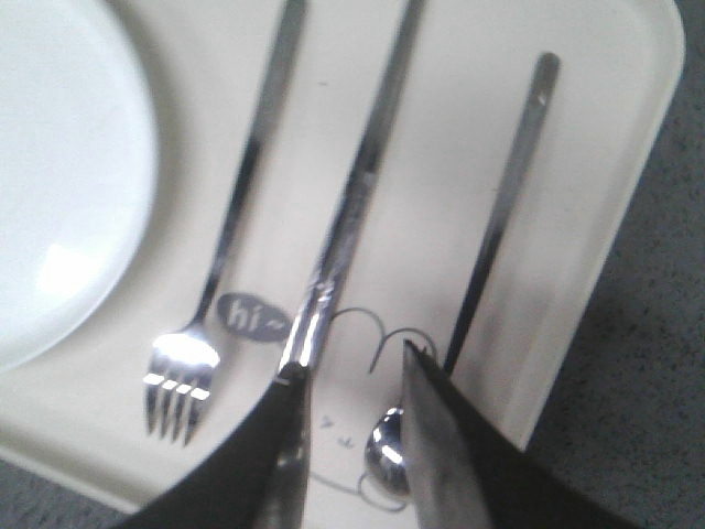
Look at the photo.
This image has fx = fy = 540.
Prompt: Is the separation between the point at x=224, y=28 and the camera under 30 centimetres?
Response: yes

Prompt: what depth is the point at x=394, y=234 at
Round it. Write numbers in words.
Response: twenty-one centimetres

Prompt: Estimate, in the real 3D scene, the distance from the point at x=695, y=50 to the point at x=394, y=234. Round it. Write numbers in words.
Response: fourteen centimetres

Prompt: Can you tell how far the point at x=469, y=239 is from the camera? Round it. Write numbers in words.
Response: twenty-one centimetres

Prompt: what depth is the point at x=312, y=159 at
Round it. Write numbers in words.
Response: twenty-one centimetres

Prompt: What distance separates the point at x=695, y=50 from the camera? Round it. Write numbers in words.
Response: twenty-one centimetres

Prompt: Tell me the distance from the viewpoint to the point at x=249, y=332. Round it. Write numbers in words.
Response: twenty-one centimetres

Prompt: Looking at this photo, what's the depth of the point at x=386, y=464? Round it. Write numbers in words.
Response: twenty-one centimetres

